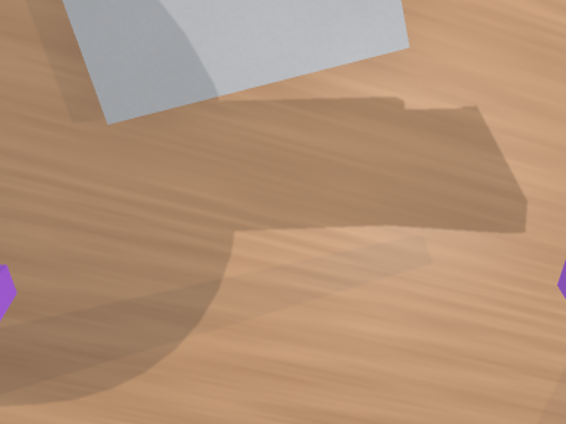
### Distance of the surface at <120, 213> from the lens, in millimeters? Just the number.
106

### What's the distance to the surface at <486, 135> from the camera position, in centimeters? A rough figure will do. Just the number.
10

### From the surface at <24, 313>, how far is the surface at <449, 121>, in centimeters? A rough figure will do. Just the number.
10

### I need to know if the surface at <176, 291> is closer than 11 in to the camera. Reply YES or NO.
YES.

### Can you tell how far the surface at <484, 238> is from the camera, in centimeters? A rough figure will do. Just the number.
11

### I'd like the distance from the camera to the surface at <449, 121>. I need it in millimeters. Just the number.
101

